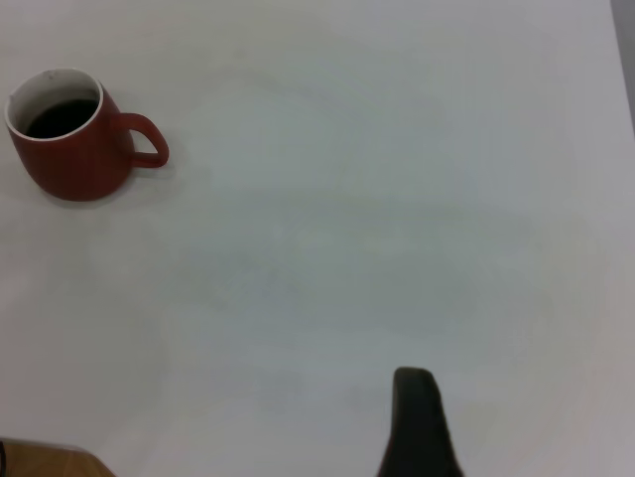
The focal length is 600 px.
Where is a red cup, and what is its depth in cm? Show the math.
Position in the image: (74, 164)
Endpoints: (50, 71), (115, 190)
Size in the image = sqrt((115 - 50)^2 + (190 - 71)^2) = 136 px
Real size: about 11.6 cm
Distance = focal length * real size / size in the image = 600 * 11.6 / 136 = 51.2 cm
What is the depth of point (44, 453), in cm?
45.1
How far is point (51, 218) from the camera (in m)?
0.551
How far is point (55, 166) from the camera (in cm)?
50.7
